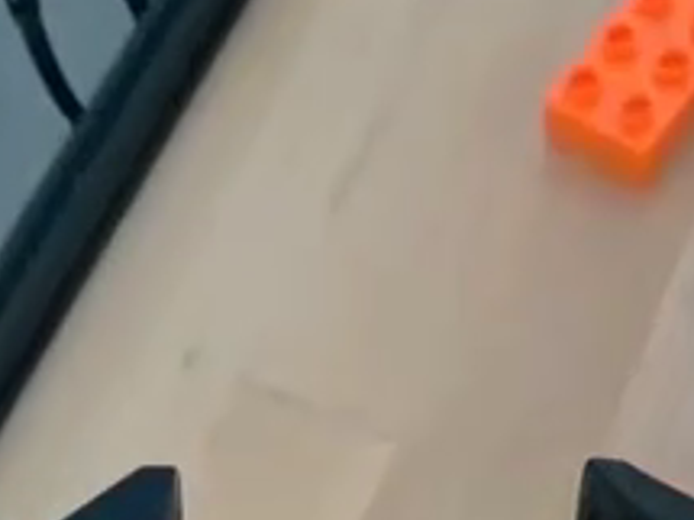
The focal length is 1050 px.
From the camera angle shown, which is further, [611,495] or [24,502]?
[24,502]

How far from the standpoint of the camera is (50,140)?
1.430 m

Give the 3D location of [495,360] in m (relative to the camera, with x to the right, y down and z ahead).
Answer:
(0.038, 0.027, 0.276)

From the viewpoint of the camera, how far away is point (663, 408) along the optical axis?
0.260 metres

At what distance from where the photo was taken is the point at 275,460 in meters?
0.276

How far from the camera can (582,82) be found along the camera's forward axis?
28.7 centimetres

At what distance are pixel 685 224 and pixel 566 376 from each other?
0.171 ft

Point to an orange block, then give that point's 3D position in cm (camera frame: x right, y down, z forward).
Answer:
(666,53), at (8.3, -5.4, 28.5)

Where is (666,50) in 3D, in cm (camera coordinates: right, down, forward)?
(8.3, -5.5, 28.5)

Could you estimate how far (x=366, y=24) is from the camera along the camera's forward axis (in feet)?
1.103

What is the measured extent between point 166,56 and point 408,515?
160 millimetres

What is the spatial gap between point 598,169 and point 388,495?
0.106m

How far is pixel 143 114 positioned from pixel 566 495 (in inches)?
6.64

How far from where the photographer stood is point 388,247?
29.8 centimetres

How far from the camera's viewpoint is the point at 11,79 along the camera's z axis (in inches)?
59.17

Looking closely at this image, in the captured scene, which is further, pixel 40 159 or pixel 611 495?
pixel 40 159

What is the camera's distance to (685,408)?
259mm

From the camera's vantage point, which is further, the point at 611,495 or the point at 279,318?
the point at 279,318
